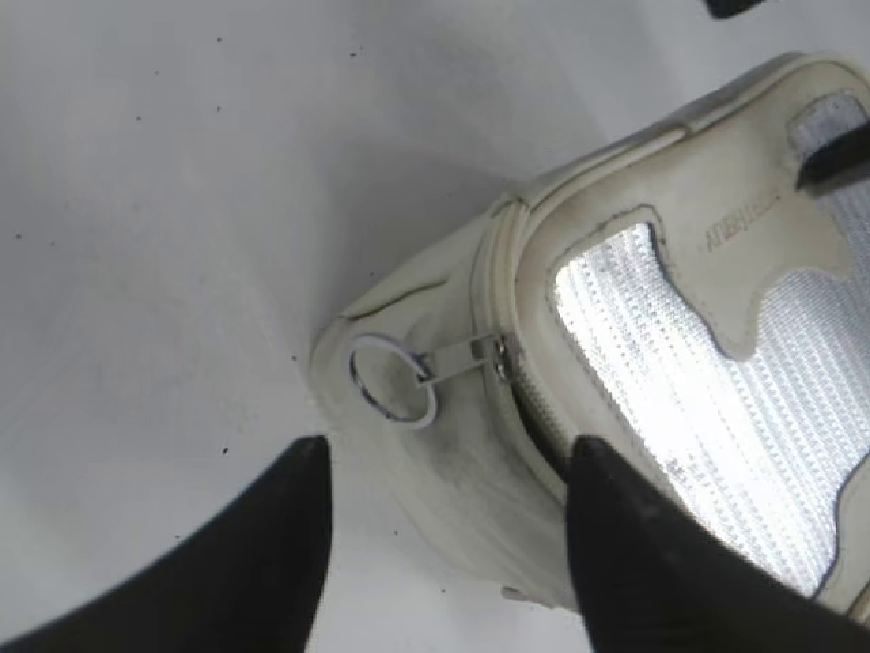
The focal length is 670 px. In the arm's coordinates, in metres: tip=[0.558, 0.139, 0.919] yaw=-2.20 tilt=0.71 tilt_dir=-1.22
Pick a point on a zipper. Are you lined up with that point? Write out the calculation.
Zipper: pixel (524, 391)
Where the gripper would land, going straight down: (268, 468)
Offset right in the image ~ 0.027 m
Offset up in the image ~ 0.022 m
Image right, in the arm's axes = (cos(yaw), sin(yaw)) = (cos(-2.20), sin(-2.20)) = (-0.589, -0.808)
Image up, in the arm's axes = (-sin(yaw), cos(yaw)) = (0.808, -0.589)
Move = offset right * image right + offset up * image up = 0.027 * (-0.589, -0.808) + 0.022 * (0.808, -0.589) = (0.002, -0.035) m
Target = tip + move = (0.558, 0.139) + (0.002, -0.035) = (0.560, 0.104) m
Distance to move = sqrt(0.002**2 + (-0.035)**2) = 0.035 m
Lined up (within 0.02 m)? 0.035 >= 0.02, so no
